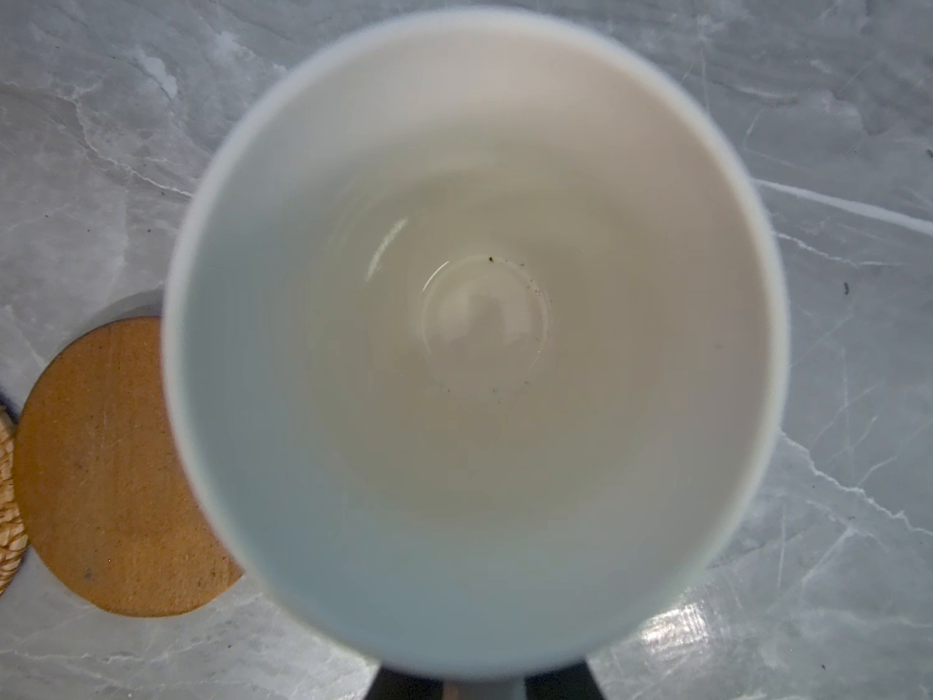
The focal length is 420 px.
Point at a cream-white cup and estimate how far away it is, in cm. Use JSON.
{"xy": [480, 597], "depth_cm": 6.5}
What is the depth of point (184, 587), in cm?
16.6
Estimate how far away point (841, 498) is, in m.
0.172
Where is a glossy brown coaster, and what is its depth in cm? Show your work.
Location: (122, 537)
Edge pixels: (68, 347), (154, 615)
Span in pixels = √((154 - 68)² + (615 - 347)²) = 281 px
Actual span ≈ 10.5 cm
Distance from the camera = focal length × actual span / span in pixels = 420 × 10.5 / 281 = 15.7 cm
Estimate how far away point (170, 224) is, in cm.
17.9
